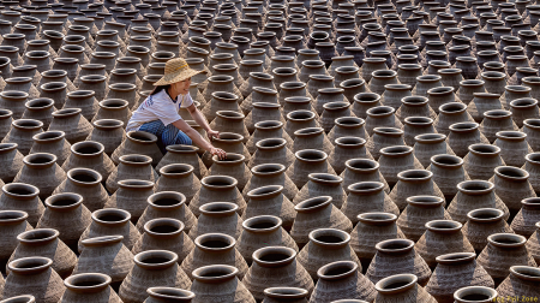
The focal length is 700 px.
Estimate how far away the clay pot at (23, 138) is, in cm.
550.0
